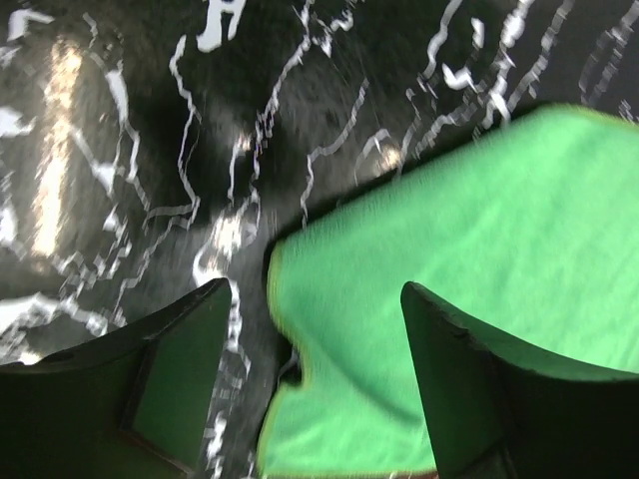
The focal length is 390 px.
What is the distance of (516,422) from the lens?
6.9 centimetres

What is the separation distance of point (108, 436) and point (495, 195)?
215 millimetres

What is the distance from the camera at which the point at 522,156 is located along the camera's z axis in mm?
214

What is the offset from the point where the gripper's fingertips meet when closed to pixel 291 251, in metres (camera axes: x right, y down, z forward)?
(-0.013, -0.015, 0.045)

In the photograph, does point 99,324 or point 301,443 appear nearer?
point 99,324

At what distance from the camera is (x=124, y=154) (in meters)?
0.150

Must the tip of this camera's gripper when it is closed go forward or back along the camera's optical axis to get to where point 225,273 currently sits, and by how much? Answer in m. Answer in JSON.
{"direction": "forward", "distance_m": 0.038}

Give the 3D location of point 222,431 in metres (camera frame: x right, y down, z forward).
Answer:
(-0.059, 0.113, 0.232)

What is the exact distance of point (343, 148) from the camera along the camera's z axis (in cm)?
17.9

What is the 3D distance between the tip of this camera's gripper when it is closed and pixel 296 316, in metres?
0.068

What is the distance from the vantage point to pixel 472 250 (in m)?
0.234

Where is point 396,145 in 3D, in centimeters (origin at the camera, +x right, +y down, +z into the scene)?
(3.7, -4.7, 18.7)

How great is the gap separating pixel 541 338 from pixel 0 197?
34.5 centimetres

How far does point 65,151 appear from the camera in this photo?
143 mm

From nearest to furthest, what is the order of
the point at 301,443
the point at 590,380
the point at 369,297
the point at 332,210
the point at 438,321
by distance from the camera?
the point at 590,380 < the point at 438,321 < the point at 332,210 < the point at 369,297 < the point at 301,443

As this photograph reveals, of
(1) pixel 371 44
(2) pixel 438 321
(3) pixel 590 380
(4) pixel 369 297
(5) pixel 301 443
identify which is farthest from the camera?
(5) pixel 301 443

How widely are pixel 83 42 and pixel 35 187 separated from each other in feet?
0.184

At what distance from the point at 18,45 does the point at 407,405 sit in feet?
0.941

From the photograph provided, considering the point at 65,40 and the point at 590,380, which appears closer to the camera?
the point at 590,380

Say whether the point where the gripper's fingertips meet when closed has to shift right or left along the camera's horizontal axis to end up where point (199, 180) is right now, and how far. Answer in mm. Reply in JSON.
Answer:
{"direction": "left", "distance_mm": 49}

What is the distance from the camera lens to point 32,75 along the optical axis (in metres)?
0.131

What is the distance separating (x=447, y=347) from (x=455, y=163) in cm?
12.6

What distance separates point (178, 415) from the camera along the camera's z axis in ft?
0.318

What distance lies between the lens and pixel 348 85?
16.7cm

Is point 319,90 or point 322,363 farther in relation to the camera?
point 322,363

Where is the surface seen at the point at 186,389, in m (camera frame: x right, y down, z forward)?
(-0.036, 0.039, 0.102)

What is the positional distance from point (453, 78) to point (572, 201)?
4.87 inches
